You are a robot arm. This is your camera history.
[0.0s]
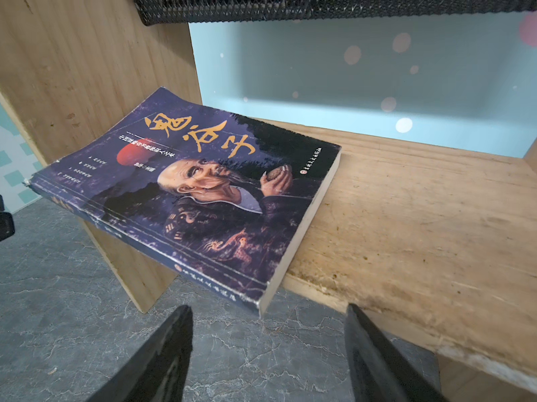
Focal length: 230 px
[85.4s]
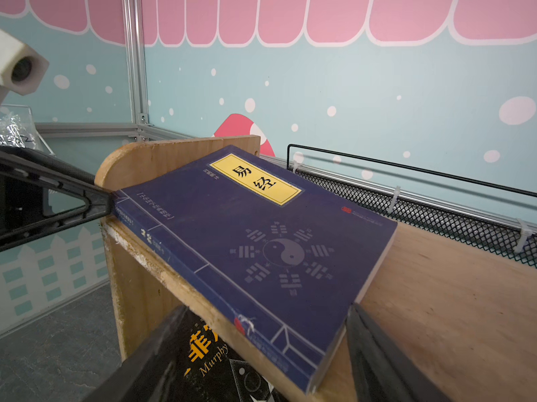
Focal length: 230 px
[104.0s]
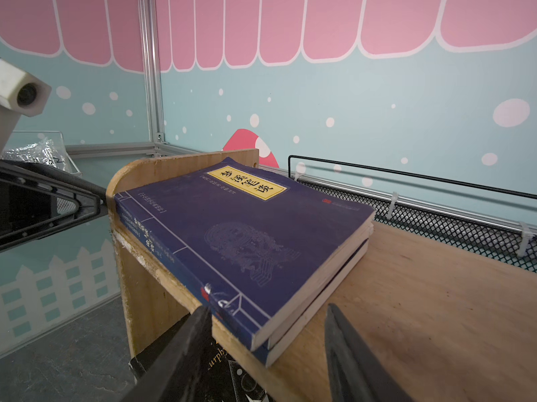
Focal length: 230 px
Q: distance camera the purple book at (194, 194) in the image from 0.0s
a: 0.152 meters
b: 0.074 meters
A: a
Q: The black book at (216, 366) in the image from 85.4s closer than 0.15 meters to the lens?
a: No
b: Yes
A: a
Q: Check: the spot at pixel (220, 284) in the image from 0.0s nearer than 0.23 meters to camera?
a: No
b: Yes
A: b
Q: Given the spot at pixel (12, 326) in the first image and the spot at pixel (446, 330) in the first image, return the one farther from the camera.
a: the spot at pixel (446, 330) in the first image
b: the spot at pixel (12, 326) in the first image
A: b
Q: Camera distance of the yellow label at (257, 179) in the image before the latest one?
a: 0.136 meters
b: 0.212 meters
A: b
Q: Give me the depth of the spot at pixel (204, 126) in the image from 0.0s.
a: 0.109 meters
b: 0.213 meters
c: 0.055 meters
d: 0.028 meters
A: b
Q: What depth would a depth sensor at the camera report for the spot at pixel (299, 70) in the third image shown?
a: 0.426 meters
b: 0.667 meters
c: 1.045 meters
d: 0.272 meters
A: a
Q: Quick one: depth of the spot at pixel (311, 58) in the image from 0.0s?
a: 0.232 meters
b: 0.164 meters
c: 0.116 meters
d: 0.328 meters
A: d
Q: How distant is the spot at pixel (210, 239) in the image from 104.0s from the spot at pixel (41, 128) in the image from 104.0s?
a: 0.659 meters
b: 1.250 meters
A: a
